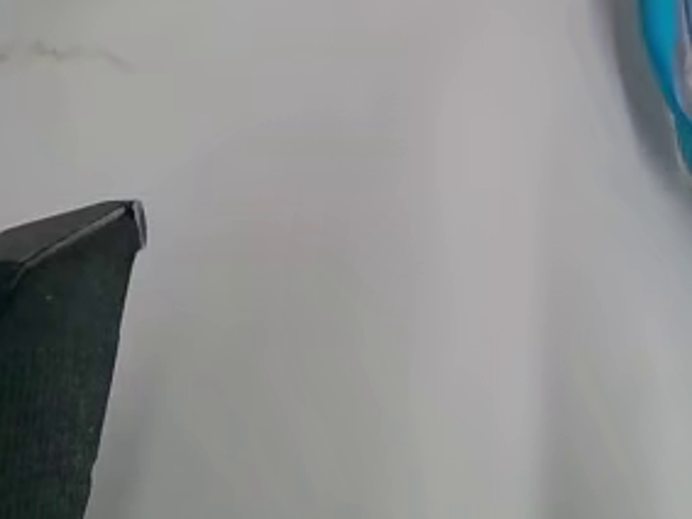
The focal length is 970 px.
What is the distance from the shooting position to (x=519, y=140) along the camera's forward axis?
0.221 meters

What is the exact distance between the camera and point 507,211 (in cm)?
20.9

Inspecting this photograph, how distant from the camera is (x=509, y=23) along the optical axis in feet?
0.809

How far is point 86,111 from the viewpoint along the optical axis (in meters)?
0.231

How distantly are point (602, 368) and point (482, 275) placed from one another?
31 millimetres

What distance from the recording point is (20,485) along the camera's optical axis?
7.4 cm

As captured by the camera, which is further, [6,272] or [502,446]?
[502,446]

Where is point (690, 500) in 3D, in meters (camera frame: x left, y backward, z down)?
(-0.059, -0.167, 0.041)

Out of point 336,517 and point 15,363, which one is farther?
point 336,517

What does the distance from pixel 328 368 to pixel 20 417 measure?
0.117 meters

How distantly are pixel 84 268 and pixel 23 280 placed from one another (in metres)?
0.013

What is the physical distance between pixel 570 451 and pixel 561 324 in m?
0.027

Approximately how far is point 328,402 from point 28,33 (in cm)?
13.3

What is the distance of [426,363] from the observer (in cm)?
18.9

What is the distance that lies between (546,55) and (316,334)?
9.7 centimetres

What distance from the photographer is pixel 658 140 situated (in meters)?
0.217

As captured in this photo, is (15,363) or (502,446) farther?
(502,446)

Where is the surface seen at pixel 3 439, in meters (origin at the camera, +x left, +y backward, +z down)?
(0.024, -0.072, 0.013)

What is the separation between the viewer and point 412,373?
0.187 meters

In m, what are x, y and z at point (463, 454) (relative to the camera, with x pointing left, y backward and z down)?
(-0.021, -0.177, 0.035)

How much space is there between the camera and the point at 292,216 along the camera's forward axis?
8.33 inches
